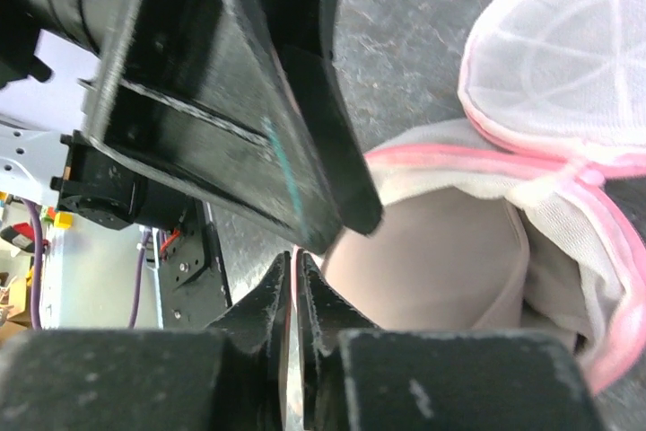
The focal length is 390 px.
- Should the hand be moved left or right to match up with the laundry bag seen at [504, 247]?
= right
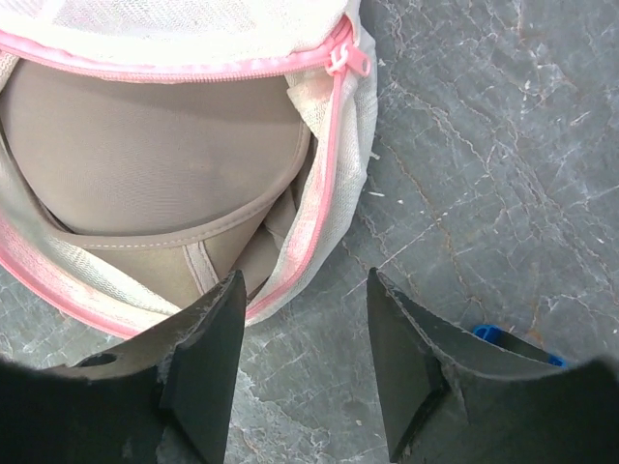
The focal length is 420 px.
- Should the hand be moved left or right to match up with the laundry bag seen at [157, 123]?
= left
